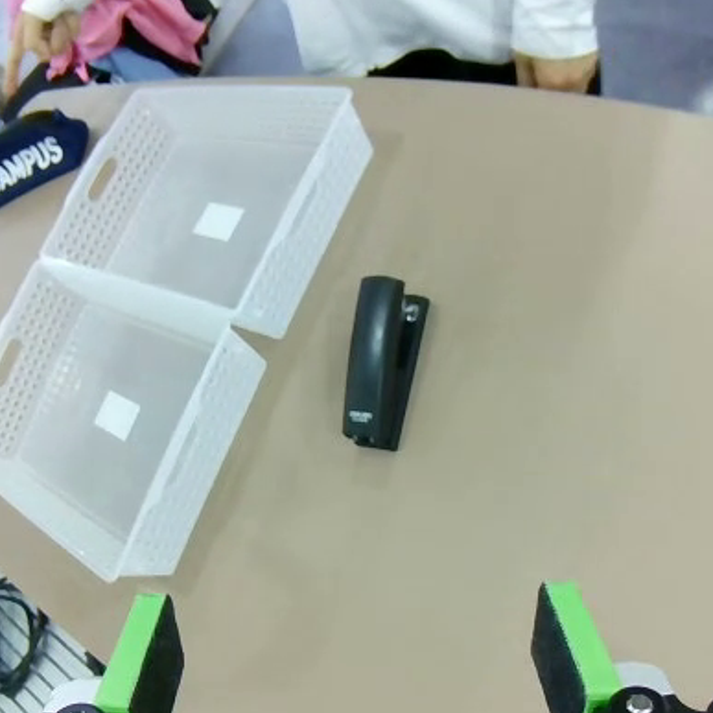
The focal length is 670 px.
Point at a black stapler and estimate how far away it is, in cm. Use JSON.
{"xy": [389, 317], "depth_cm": 44.8}
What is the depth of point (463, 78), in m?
0.689
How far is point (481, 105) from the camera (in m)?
0.531
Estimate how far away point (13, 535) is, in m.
0.629
